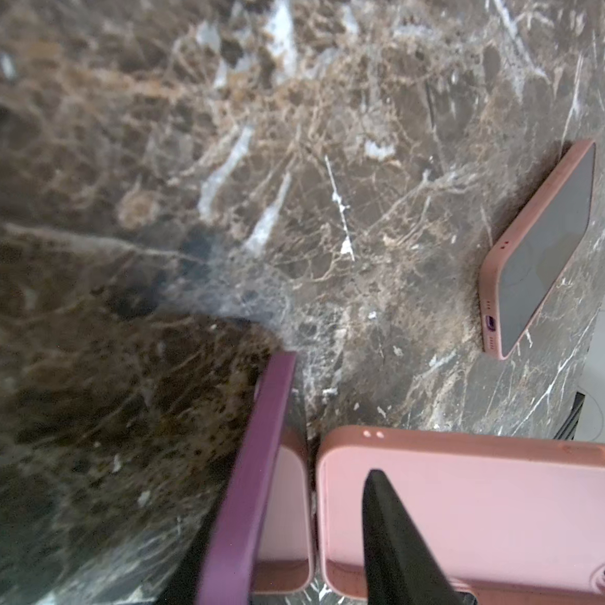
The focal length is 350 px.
Question: Pick the purple case near column 231, row 554 as your reference: is the pink phone case near column 528, row 512 to the left or to the right in the frame?
Answer: right

Question: The purple case near column 231, row 554 is the target. Does the pink phone case near column 528, row 512 need to go farther from the camera or closer to it to reach it? Answer with one word.
Answer: closer

